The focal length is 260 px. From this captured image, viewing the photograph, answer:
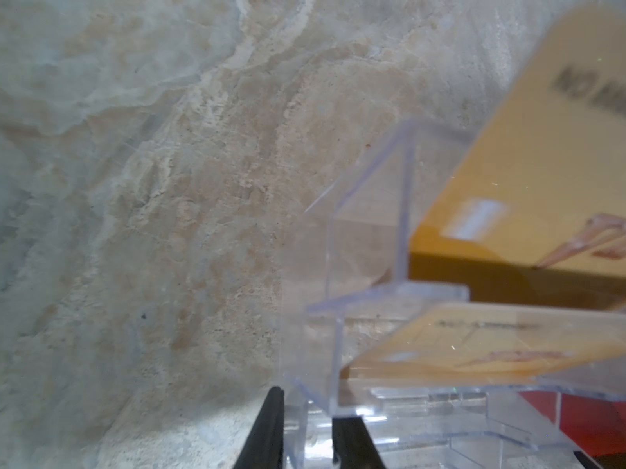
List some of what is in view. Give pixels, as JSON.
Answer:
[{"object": "clear rack", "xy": [364, 227]}]

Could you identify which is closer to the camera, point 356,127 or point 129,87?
point 129,87

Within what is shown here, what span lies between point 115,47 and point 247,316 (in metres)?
0.128

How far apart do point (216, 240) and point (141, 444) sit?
8.4 centimetres

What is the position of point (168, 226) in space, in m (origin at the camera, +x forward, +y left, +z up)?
(0.116, 0.065, 0.003)

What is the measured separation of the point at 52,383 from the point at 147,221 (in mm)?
68

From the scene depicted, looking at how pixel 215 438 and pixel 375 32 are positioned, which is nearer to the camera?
pixel 215 438

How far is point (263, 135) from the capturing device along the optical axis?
13.5 centimetres

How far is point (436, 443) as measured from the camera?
5.47 inches

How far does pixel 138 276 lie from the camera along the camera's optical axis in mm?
110

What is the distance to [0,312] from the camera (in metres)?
0.095

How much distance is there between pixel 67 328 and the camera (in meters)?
0.100

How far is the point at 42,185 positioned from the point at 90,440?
9.8 centimetres

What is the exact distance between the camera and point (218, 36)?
13.5 centimetres

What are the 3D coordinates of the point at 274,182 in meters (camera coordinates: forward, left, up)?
(0.133, 0.020, 0.024)

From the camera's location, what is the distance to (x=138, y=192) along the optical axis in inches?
4.51

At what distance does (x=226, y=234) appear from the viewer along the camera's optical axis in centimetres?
12.3
